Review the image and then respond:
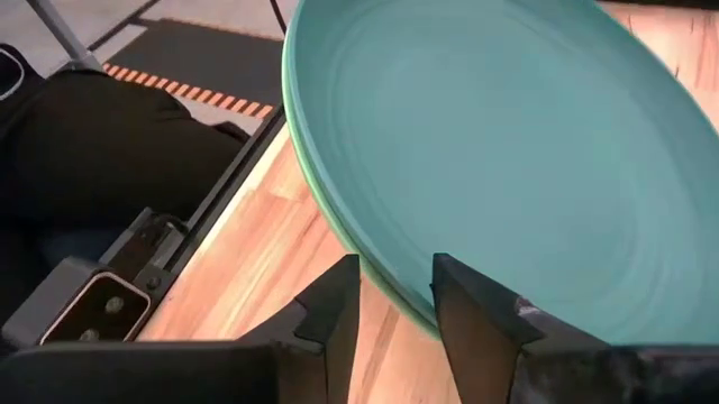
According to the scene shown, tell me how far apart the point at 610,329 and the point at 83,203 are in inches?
25.95

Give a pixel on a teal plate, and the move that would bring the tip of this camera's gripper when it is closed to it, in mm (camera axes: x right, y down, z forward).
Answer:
(504, 146), offset (61, -46, 69)

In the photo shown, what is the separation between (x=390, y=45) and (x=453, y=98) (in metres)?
0.040

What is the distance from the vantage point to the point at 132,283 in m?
0.217

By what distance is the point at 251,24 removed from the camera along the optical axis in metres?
1.864

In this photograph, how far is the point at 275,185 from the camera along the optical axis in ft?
0.890

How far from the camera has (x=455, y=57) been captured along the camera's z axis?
0.186 meters

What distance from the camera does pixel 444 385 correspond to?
0.608 ft

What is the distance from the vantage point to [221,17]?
1926mm

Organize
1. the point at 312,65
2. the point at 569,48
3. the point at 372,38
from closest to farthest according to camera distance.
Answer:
the point at 312,65 → the point at 372,38 → the point at 569,48

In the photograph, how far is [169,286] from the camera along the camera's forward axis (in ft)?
0.768

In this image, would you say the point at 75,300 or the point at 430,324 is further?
the point at 75,300

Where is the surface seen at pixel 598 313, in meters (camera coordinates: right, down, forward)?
(0.101, 0.047, 0.152)

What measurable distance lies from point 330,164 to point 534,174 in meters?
0.105

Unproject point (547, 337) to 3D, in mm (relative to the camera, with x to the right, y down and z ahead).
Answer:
(30, 22, 58)

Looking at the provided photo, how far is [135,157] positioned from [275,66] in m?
1.222

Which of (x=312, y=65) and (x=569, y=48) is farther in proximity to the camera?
(x=569, y=48)

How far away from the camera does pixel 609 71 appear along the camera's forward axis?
0.676 ft
